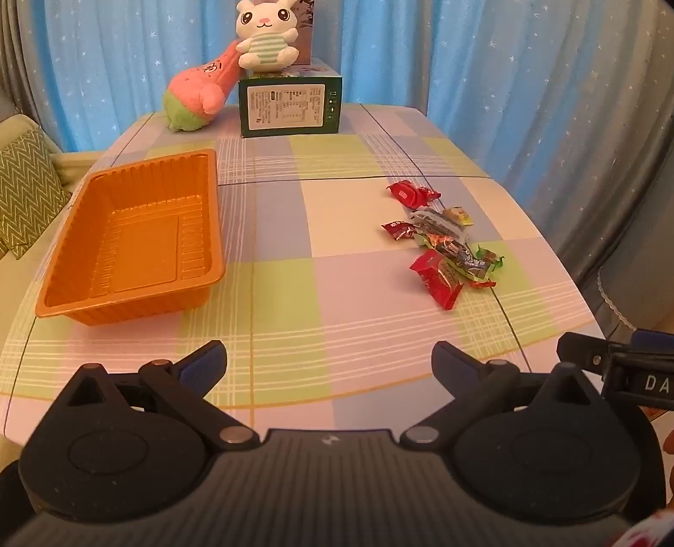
- i need the depth for the spot at (152, 192)
Use cm. Round it. Use a full sentence.
- The distance from the camera to the spot at (152, 192) comes out to 41 cm.
- what depth is the spot at (373, 208) at
Use cm. Round it. Use a full sentence.
- The distance from the camera to the spot at (373, 208) comes out to 46 cm.
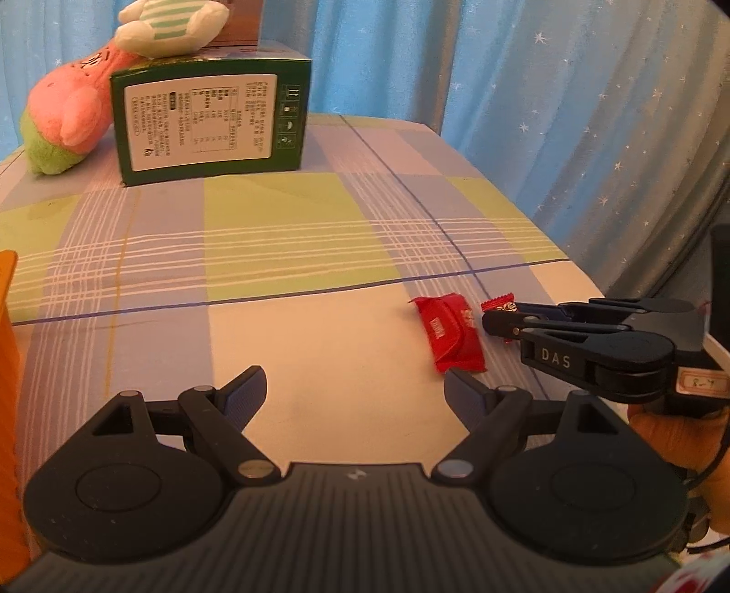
- i need the depth for the spot at (208, 54)
Use cm. Round it. Use a full sentence.
- The distance from the camera to the spot at (208, 54) comes out to 26 cm.
- what depth is the spot at (289, 30) at
Use cm. Round it. Use a full sentence.
- The distance from the camera to the spot at (289, 30) comes out to 43 cm.
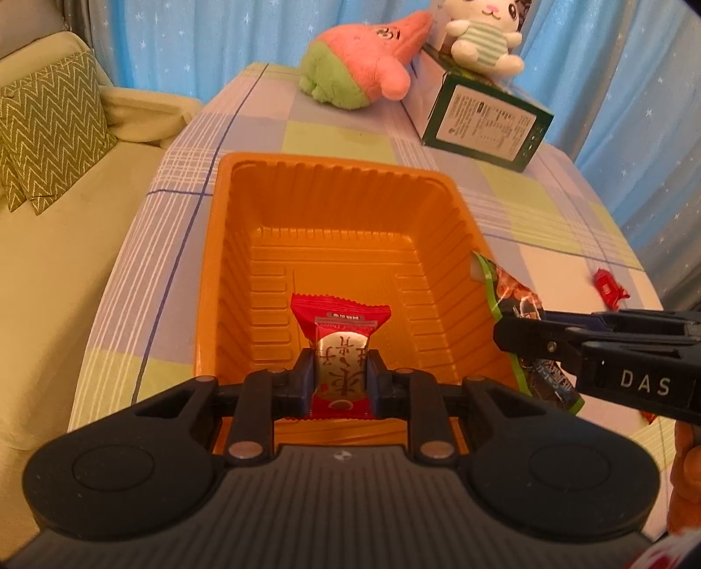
- i need the depth for the spot at (198, 321)
Use cm. Round it. Use a full sentence.
- The distance from the camera to the spot at (198, 321) comes out to 16 cm.
- what depth is the spot at (131, 269) at
Use cm. Round it. Use a full sentence.
- The distance from the camera to the spot at (131, 269) comes out to 24 cm.
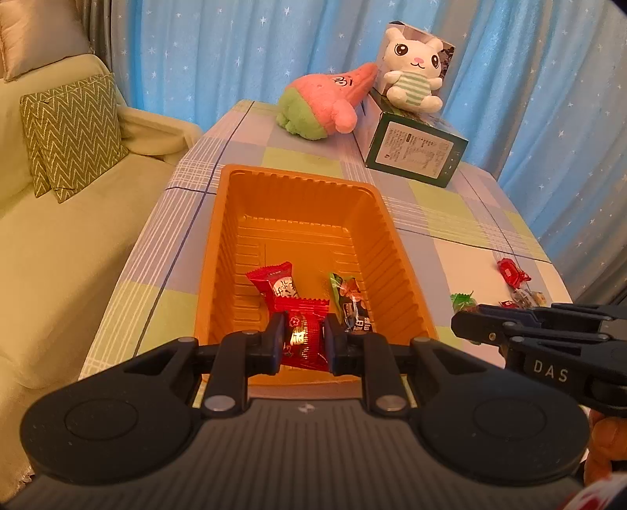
- i need the depth for the spot at (238, 405)
Use cm. Round it. Use a full sentence.
- The distance from the camera to the spot at (238, 405) comes out to 6 cm.
- what depth is the spot at (340, 215) at
Use cm. Round it. Use a full sentence.
- The distance from the camera to the spot at (340, 215) comes out to 41 cm.
